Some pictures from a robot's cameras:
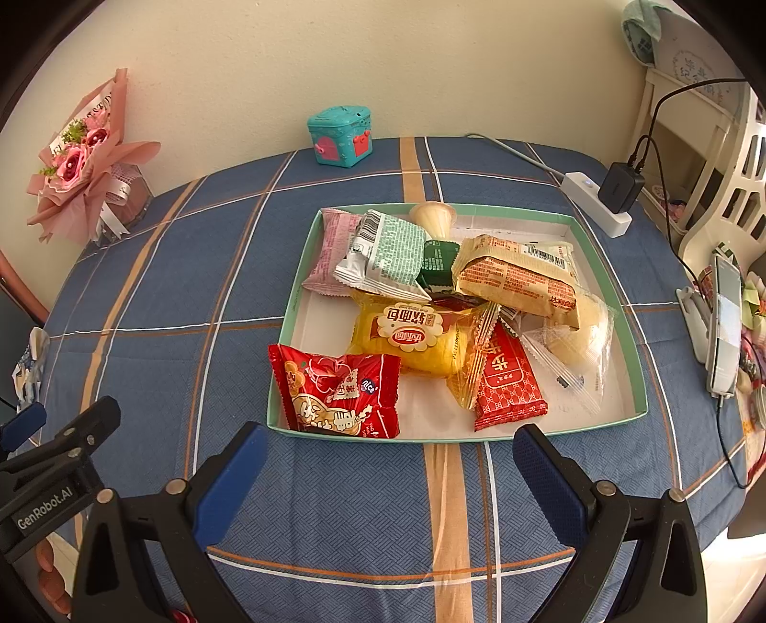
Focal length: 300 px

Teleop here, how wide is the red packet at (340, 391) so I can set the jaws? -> around 48 mm
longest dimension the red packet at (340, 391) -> around 78 mm
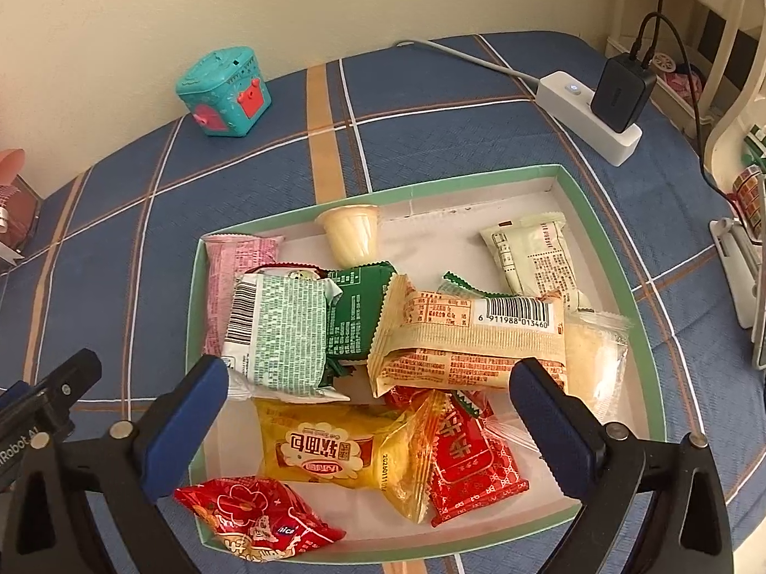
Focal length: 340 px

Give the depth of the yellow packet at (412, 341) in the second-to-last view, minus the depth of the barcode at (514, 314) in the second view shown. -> 46 mm
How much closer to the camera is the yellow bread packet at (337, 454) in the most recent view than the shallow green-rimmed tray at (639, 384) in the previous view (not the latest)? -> 39 mm
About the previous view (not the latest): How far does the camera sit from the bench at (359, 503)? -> around 176 mm
